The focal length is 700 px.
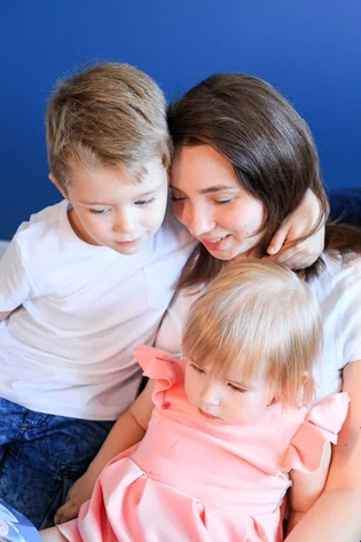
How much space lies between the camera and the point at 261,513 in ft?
3.61

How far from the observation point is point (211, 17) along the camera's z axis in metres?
1.90

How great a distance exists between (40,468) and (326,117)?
1181 millimetres

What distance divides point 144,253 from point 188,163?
0.78 ft

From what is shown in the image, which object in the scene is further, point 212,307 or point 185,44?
point 185,44

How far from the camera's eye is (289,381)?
3.49ft

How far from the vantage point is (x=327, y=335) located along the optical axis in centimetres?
118

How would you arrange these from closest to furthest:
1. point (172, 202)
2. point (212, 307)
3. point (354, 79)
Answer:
point (212, 307) → point (172, 202) → point (354, 79)

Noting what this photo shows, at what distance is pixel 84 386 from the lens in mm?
1381

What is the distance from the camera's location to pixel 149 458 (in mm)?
1148

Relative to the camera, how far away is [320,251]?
4.02 feet

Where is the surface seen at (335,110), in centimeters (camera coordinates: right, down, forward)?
(42, -44, 190)

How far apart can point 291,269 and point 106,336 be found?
15.1 inches

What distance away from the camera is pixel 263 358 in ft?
3.40

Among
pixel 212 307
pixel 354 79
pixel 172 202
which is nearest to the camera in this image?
pixel 212 307

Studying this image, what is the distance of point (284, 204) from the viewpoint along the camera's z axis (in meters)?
1.20

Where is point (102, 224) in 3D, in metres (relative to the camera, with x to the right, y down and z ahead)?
(-0.13, -0.08, 1.17)

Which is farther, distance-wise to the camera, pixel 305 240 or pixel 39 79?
pixel 39 79

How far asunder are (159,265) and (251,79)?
1.25 ft

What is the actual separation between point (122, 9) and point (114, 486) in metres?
1.37

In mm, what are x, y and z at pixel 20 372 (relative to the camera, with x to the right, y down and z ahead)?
(-322, 204, 1404)

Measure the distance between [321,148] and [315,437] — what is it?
1076 millimetres

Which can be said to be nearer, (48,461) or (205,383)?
(205,383)
